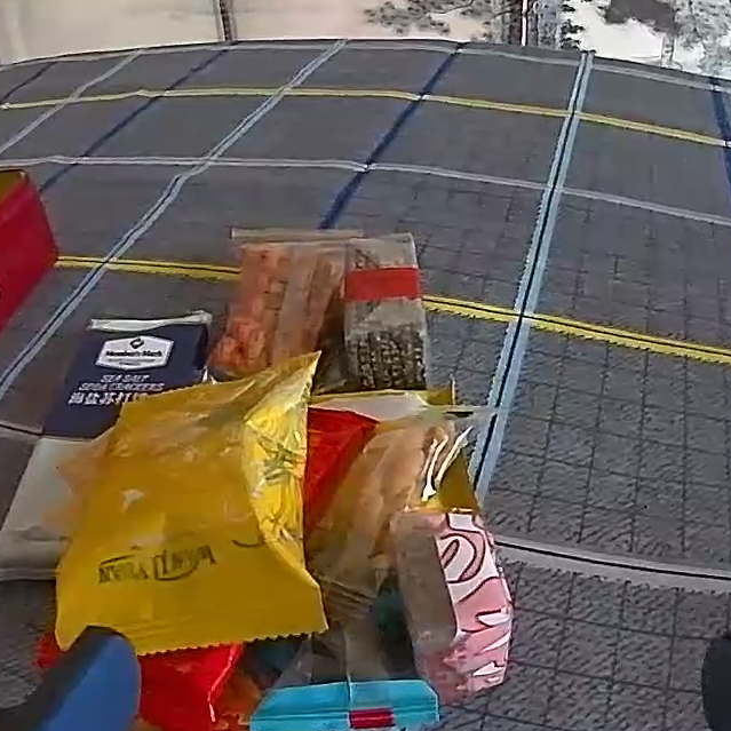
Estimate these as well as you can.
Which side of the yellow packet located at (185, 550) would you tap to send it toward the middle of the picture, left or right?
left
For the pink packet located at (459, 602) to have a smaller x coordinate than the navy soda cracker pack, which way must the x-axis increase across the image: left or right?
left
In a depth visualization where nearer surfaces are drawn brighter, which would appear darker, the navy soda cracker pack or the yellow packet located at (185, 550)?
the navy soda cracker pack
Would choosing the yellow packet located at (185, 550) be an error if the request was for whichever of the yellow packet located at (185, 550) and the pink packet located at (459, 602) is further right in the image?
yes
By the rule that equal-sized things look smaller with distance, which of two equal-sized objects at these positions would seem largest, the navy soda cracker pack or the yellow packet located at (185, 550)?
the yellow packet
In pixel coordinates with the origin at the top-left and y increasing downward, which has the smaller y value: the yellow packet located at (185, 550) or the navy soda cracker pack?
the navy soda cracker pack
